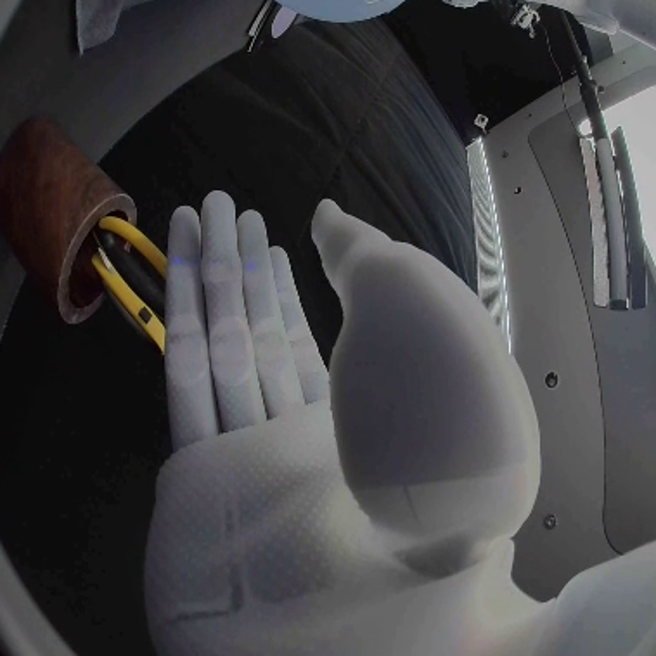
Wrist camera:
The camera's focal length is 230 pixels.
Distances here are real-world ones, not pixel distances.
From point (172, 149) to point (513, 224) it is 2.140 m.
Point (523, 307) and point (336, 30) sit about 1.885 m from each other.
From the lens, point (513, 224) is about 1.399 m away.
The straight-line distance between point (463, 170) and point (374, 102) is 1.357 m.
Point (172, 149) sits 0.464 m from the camera.
The depth at point (374, 102) is 1.029 m.
Point (463, 170) lies at roughly 1.816 m from the camera.
